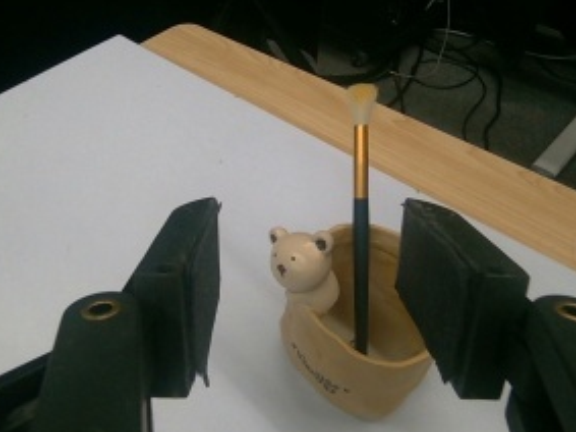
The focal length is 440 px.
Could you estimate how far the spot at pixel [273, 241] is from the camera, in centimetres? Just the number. 20.4
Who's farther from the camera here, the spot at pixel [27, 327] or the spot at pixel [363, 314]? spot at pixel [27, 327]
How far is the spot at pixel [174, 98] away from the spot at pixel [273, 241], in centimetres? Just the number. 28.5
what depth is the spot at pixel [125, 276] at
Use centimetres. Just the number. 30.4
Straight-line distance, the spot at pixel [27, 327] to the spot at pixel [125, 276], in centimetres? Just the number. 6.8
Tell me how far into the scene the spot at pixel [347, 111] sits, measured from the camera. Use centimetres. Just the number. 44.7
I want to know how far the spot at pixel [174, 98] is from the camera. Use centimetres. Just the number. 43.5
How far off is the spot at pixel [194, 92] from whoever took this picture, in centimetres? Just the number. 44.1
